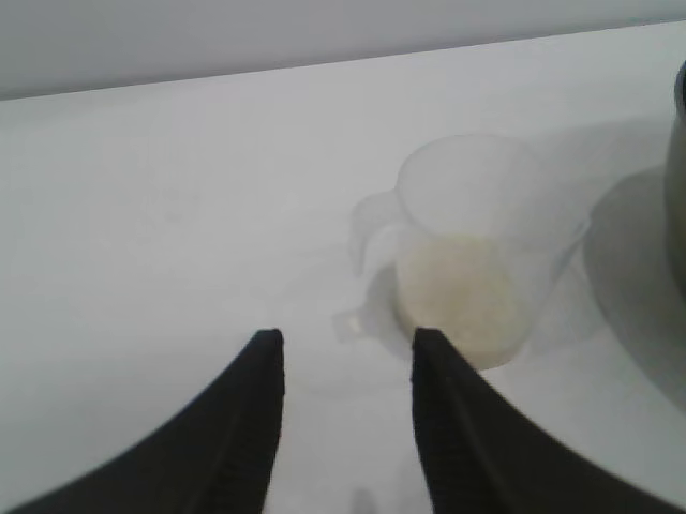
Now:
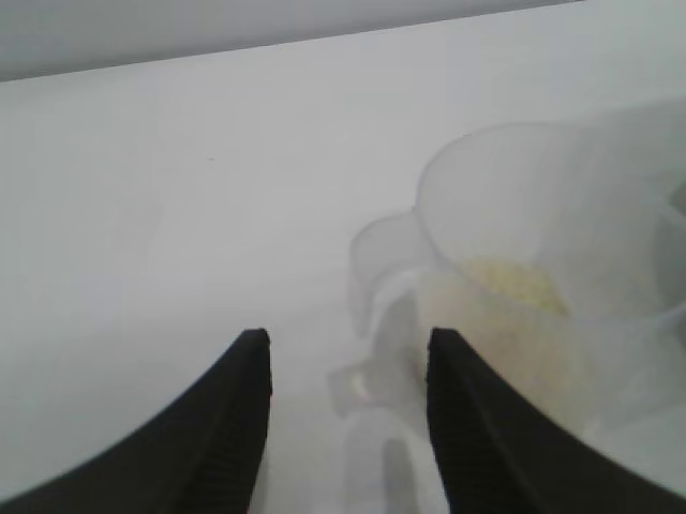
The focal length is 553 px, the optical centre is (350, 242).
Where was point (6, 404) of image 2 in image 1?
[94, 332]
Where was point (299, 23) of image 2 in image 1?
[307, 50]
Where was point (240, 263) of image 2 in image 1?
[264, 238]
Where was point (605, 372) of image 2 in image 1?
[537, 317]
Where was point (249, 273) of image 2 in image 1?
[271, 245]
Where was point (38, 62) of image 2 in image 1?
[88, 79]
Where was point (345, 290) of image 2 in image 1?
[345, 259]
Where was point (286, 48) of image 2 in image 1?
[296, 72]
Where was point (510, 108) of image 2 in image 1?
[480, 124]
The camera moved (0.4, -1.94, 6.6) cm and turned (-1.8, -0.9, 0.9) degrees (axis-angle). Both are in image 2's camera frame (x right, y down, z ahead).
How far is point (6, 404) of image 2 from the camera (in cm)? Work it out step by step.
In image 1: (94, 332)
Lens distortion: small
Corrected for the turn = (94, 332) rotated by (1.8, 0.9, -0.9) degrees = (107, 318)
Disparity in x = 107 - 6 = 101 px
Pixels from centre = 107 - 350 = -243 px
Depth = (focal length * move right - pixels from centre * move ahead) / disparity = (553 * 0.4 - (-243) * 6.6) / 101 = (221.2 - (-1603.8)) / 101 = 1825 / 101 = 18.1 cm
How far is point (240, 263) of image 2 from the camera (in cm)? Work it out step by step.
In image 1: (264, 238)
Lens distortion: small
Corrected for the turn = (264, 238) rotated by (1.8, 0.9, -0.9) degrees = (273, 222)
Disparity in y = 222 - 263 = -41 px
Pixels from centre = 222 - 242 = -20 px
Depth = (focal length * move down - pixels from centre * move ahead) / disparity = (553 * (-1.94) - (-20) * 6.6) / (-41) = (-1072.82 - (-132)) / (-41) = -940.82 / (-41) = 22.9 cm
